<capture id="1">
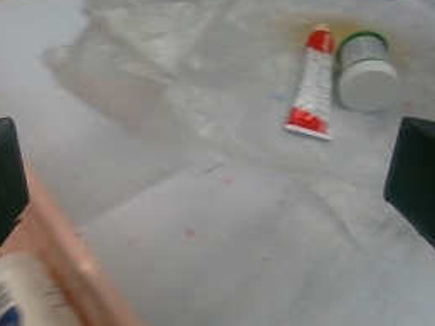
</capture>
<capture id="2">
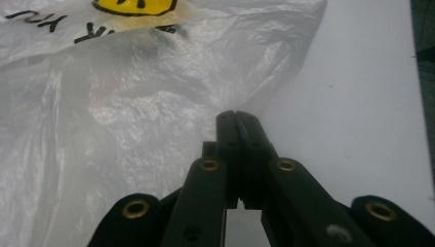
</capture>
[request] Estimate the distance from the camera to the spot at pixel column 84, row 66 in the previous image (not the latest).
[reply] 28.8 cm
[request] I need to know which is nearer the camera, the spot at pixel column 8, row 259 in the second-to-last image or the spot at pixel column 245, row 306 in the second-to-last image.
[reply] The spot at pixel column 8, row 259 in the second-to-last image
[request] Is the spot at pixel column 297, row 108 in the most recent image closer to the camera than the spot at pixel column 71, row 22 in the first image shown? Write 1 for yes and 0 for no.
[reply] 1
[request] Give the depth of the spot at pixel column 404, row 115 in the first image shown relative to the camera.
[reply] 29.4 cm
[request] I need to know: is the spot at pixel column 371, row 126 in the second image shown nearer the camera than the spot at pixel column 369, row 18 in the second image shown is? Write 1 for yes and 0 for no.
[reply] 1
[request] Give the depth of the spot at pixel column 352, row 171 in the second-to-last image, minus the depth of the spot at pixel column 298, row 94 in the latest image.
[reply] 9.3 cm
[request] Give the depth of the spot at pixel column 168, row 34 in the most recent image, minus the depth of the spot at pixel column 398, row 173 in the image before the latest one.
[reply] 11.3 cm
